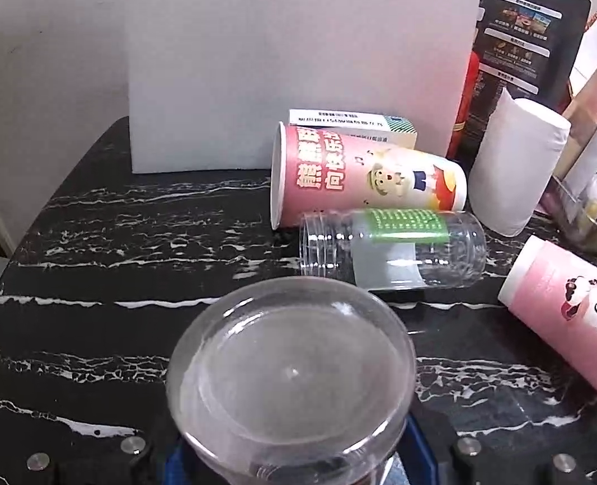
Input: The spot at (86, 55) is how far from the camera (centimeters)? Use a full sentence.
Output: Along the camera's viewing axis, the spot at (86, 55) is 44.4 cm out.
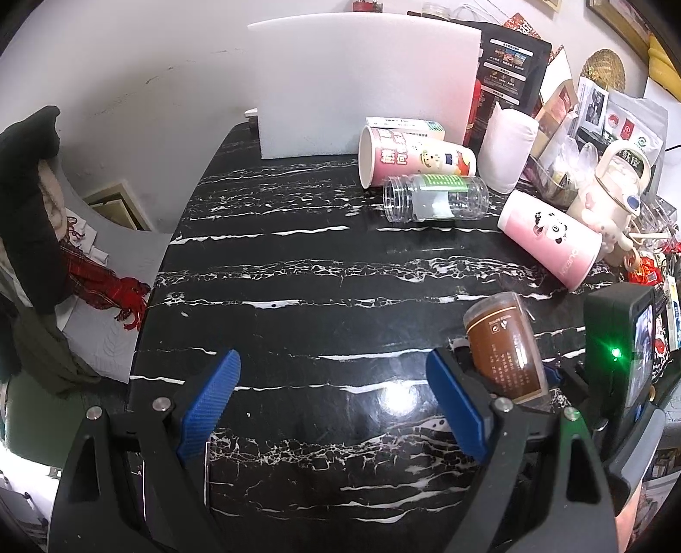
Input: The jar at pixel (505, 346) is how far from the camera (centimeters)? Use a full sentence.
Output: Along the camera's viewing axis, the jar at pixel (505, 346) is 17.1 cm out.
